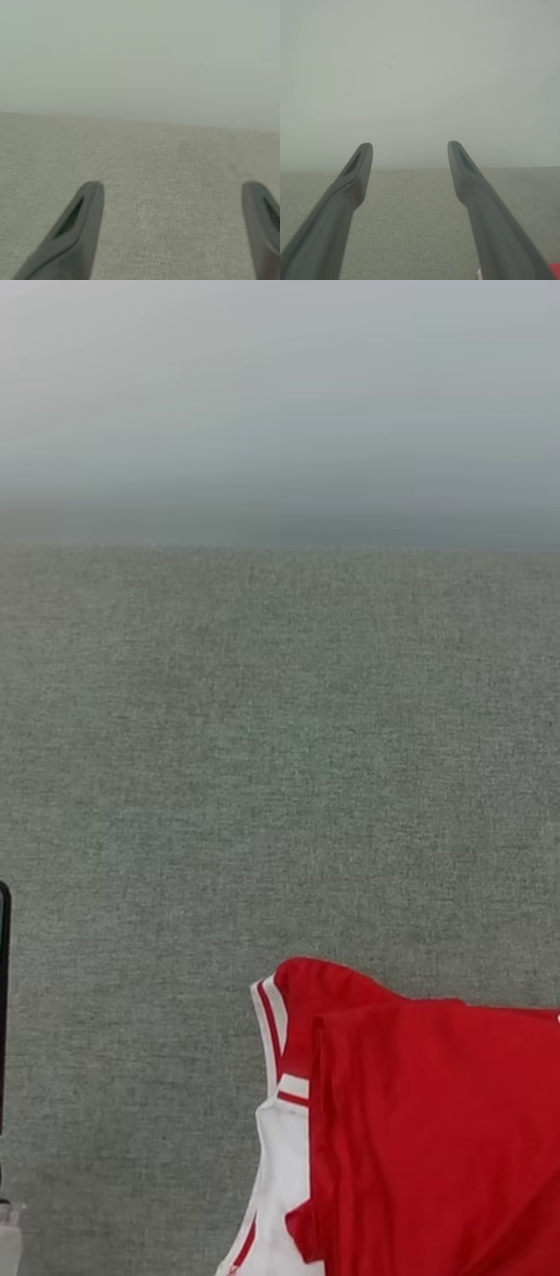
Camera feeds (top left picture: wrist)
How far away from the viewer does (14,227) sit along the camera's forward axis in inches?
11.55

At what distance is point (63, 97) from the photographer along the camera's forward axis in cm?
65.9

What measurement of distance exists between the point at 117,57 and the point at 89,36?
55 millimetres

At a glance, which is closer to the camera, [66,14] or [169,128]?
[169,128]

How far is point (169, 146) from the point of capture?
1.305ft

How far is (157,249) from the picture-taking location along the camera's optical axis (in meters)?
0.262

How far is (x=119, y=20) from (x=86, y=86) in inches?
5.27

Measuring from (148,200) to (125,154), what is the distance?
84 mm

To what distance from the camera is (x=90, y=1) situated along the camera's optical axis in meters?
0.557

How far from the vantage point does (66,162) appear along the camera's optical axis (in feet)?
1.228

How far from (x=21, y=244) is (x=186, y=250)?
0.130m

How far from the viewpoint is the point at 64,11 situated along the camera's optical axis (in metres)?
0.575

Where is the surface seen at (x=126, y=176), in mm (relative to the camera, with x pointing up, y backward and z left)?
(-36, -346, 13)

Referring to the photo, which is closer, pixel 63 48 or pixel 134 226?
pixel 134 226

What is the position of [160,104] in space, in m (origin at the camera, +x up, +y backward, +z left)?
(0.060, -0.618, -0.036)

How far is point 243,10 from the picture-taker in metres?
0.509

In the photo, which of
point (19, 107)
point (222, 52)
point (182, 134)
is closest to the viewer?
point (182, 134)

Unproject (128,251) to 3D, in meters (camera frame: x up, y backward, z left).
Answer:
(-0.085, -0.263, 0.009)

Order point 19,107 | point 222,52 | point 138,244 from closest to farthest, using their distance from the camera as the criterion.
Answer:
point 138,244 → point 222,52 → point 19,107

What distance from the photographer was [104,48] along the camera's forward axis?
0.590m

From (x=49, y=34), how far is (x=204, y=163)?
0.376 meters

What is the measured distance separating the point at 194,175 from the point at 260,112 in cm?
29.2
